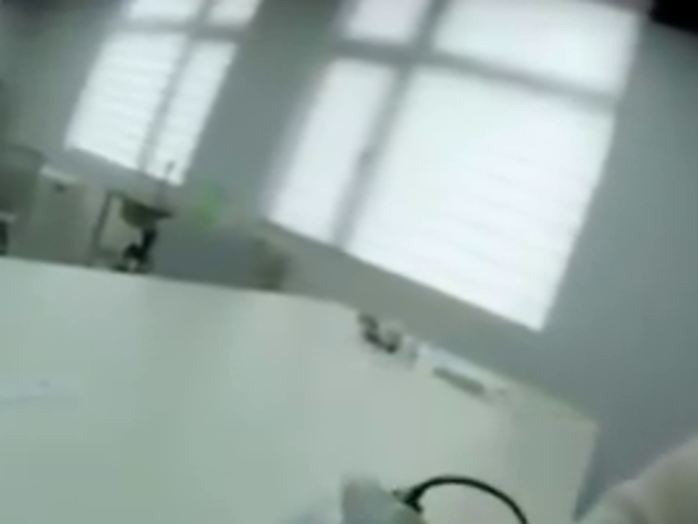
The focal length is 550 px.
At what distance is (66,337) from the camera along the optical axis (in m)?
0.79

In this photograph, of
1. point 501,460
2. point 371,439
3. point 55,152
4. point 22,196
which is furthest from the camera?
point 55,152

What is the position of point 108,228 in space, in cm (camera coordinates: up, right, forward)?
(23.7, -151.0, 322.2)

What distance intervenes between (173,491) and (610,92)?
2.44 metres

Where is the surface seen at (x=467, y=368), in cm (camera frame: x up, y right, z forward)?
(-35.8, 39.8, 180.0)

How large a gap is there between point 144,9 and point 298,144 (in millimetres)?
1942

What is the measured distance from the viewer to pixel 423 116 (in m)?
2.63

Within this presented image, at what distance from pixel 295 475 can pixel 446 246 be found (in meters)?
1.98

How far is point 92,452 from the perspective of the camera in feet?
1.66

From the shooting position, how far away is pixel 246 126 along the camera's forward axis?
3.08 metres

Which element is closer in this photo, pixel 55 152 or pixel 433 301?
pixel 433 301

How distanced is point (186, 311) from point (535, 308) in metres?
1.61

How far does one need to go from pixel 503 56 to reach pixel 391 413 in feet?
6.76

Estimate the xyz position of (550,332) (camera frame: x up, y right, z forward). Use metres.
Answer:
(-0.297, 0.875, 2.268)

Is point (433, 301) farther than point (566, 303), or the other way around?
point (433, 301)

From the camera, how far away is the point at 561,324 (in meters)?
2.25

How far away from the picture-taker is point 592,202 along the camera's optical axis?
7.360ft

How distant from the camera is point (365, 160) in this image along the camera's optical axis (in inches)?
107.63

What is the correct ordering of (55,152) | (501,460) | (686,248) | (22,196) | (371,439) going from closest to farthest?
(371,439), (501,460), (686,248), (22,196), (55,152)

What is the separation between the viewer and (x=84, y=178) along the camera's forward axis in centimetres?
366.6

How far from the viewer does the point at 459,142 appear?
2.54 meters

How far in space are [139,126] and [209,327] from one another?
2755mm

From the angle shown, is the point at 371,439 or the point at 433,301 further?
the point at 433,301
